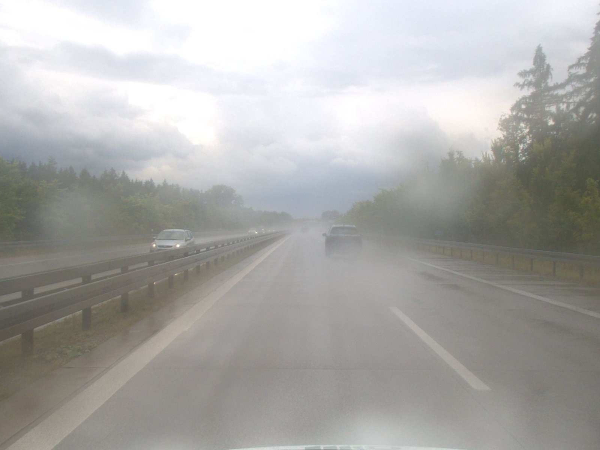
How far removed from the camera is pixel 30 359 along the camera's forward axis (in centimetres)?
713

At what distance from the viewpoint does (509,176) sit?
118 ft

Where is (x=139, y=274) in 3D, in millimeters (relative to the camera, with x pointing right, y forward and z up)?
(-2818, 10744, -825)

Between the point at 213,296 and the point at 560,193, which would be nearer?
the point at 213,296

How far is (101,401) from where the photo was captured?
547 cm

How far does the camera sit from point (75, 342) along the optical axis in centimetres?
827

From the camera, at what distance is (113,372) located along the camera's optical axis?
6.31m

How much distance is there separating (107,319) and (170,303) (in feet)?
5.90

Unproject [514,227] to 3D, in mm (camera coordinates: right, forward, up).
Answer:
(11679, 32601, -134)

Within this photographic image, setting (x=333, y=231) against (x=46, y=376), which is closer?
(x=46, y=376)

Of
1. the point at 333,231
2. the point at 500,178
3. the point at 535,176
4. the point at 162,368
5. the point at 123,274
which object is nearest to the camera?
the point at 162,368

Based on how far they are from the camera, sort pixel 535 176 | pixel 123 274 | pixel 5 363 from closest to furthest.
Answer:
pixel 5 363, pixel 123 274, pixel 535 176

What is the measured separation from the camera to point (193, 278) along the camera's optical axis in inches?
684

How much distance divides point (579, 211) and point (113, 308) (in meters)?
22.1

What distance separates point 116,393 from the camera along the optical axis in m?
5.72

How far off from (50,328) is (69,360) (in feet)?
9.75

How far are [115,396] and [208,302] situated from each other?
664cm

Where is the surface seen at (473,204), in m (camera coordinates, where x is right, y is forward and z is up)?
(11.52, 39.84, 1.30)

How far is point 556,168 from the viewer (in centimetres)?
2794

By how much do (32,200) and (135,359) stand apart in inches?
1547

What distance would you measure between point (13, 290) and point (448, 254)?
37.0 meters

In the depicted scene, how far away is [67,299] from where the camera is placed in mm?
7655

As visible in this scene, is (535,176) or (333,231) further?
(535,176)
